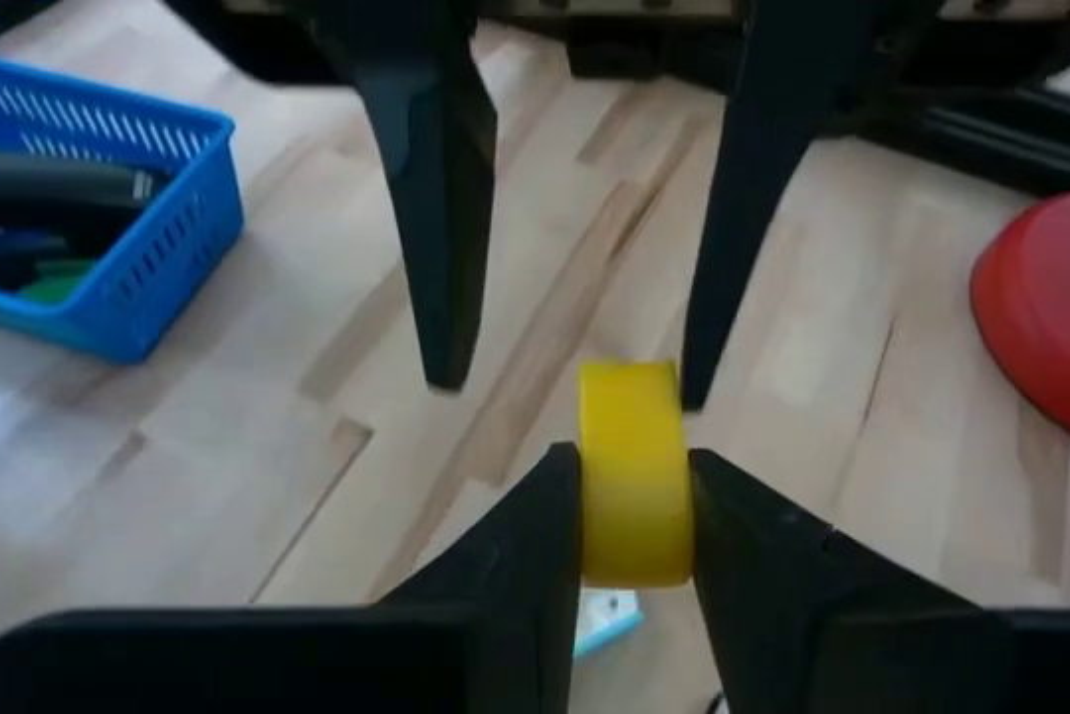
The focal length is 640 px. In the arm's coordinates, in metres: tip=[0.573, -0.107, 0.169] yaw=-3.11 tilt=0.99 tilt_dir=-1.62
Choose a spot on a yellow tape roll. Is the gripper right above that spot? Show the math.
Yellow tape roll: at (635, 473)
Where the gripper would land: (635, 475)
Gap right in the image ≈ -0.002 m
Gap up in the image ≈ -0.004 m
Image right, in the arm's axes = (cos(yaw), sin(yaw)) = (cos(-3.11), sin(-3.11)) = (-1.000, -0.032)
Image up, in the arm's axes = (-sin(yaw), cos(yaw)) = (0.032, -1.000)
Move = gap right × image right + gap up × image up = -0.002 × (-1.000, -0.032) + (-0.004) × (0.032, -1.000) = (0.002, 0.004) m
Goal = tip + move = (0.573, -0.107) + (0.002, 0.004) = (0.575, -0.103) m
Distance to move = √(0.002² + 0.004²) = 0.004 m
Lined up (within 0.02 m)? 0.004 < 0.02, so yes
